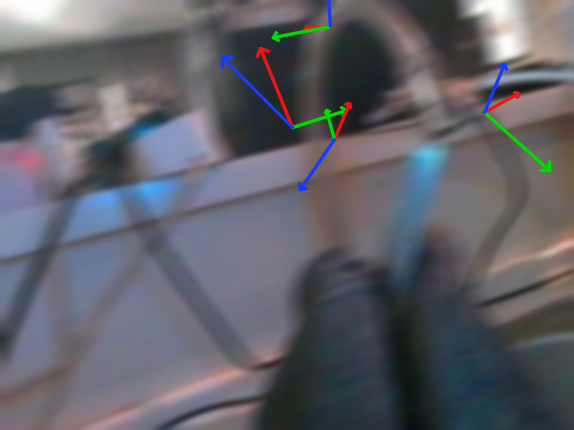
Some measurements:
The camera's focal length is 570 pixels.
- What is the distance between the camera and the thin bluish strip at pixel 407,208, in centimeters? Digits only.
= 8.7
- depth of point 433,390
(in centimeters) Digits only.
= 6.3
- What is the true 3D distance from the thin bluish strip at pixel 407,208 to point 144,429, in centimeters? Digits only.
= 48.9
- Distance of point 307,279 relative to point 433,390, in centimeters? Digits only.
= 2.8
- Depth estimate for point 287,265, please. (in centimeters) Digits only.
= 56.3
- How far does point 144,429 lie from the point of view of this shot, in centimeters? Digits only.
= 51.2
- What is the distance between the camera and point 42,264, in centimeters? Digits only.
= 45.7
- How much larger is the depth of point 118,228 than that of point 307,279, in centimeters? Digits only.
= 41.4
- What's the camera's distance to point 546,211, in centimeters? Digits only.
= 69.1
